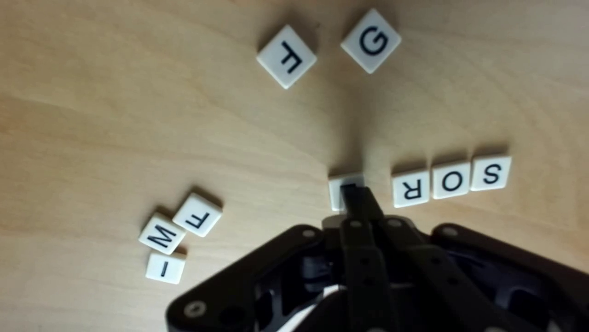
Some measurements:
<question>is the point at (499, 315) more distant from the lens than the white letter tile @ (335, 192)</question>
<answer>nope</answer>
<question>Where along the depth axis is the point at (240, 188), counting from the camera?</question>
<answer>16.9 cm</answer>
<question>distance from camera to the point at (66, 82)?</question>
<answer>14.1 cm</answer>
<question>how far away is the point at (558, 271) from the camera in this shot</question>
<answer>9.9 cm</answer>
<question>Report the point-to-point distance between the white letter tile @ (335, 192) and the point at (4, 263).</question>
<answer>17.8 cm</answer>
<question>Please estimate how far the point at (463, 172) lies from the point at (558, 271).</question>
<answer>7.6 cm</answer>
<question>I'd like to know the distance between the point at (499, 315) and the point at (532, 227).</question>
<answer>15.0 cm</answer>
